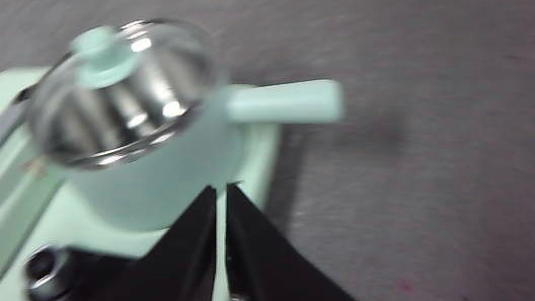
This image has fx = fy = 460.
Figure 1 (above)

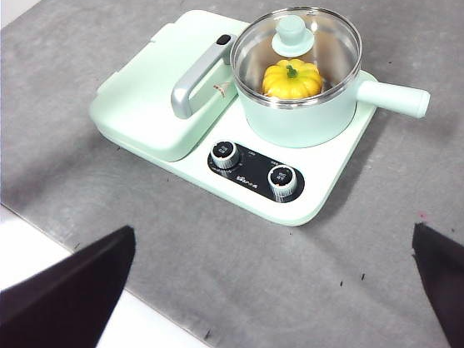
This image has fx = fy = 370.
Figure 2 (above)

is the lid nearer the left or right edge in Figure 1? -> left
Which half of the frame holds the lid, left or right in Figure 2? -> right
